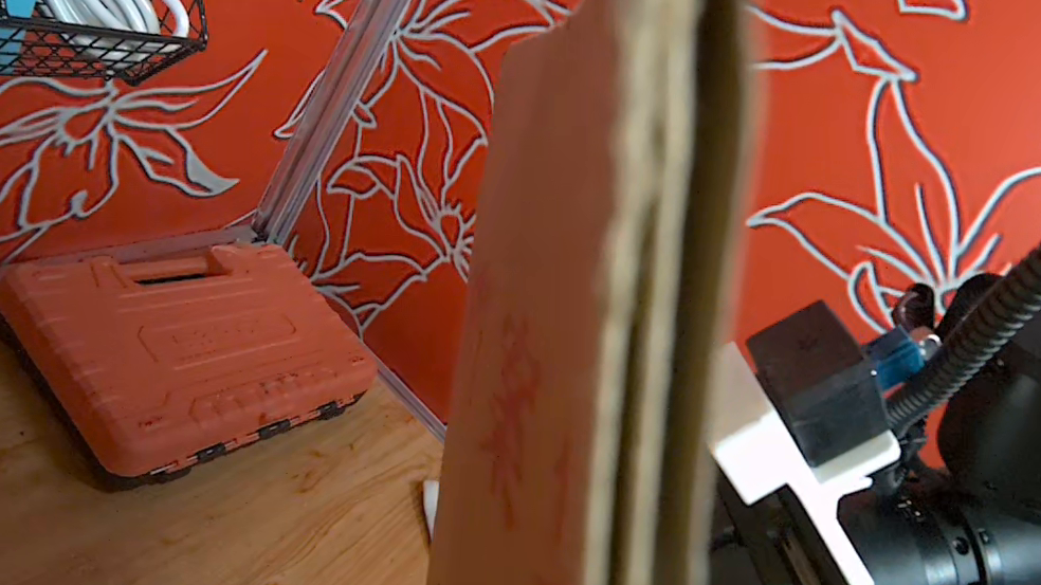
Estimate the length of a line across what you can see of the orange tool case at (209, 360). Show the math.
Actual span: about 27.3 cm
Opposite edges: (36, 378), (362, 345)
Apparent span = sqrt((362 - 36)^2 + (378 - 345)^2) = 328 px
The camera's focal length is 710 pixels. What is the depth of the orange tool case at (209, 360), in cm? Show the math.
Distance = focal length * actual span / apparent span = 710 * 27.3 / 328 = 59.1 cm
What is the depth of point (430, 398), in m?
0.901
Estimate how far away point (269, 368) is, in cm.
63.8
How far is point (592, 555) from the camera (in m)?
0.086
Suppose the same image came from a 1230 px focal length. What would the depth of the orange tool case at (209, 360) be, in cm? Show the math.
Distance = focal length * actual span / apparent span = 1230 * 27.3 / 328 = 102.4 cm
